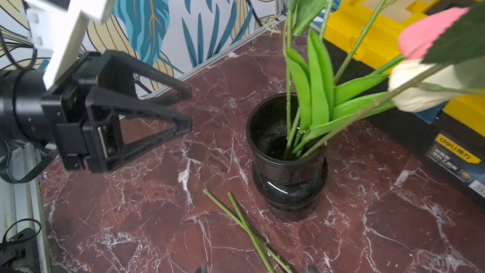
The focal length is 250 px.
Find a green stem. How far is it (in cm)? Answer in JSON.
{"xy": [253, 238], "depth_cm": 38.3}
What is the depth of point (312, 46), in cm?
19.6
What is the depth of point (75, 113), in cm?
19.5
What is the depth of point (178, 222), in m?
0.42
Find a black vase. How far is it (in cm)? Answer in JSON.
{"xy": [288, 181], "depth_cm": 28.9}
